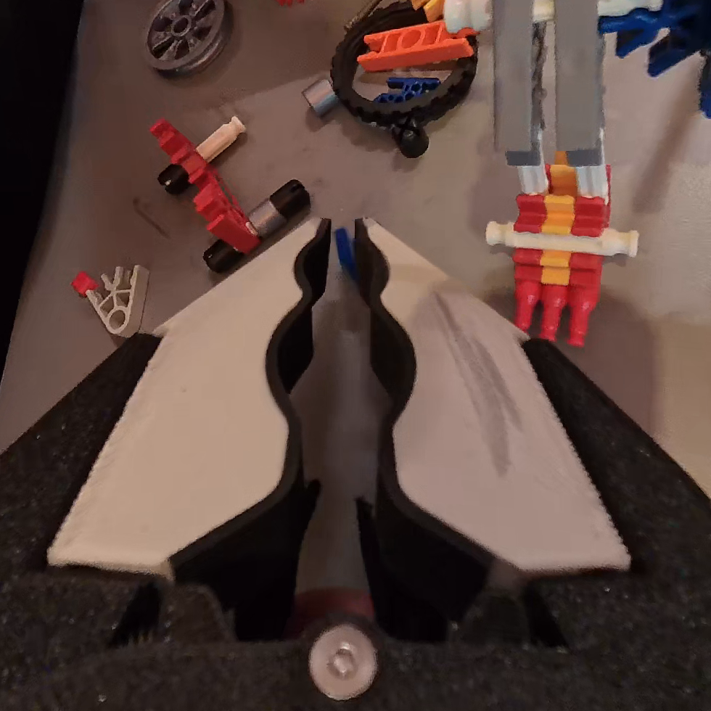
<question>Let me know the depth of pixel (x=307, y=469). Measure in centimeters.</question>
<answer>It's roughly 16.3 cm from the lens.</answer>
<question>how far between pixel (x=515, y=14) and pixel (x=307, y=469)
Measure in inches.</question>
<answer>It's about 4.7 in.</answer>
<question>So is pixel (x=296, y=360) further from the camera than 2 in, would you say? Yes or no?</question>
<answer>yes</answer>
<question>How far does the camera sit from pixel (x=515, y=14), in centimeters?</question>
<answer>Roughly 8.8 cm from the viewpoint.</answer>
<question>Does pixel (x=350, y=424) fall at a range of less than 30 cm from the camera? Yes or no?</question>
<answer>yes</answer>
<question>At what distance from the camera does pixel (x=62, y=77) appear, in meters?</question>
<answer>Maybe 0.233 m.</answer>
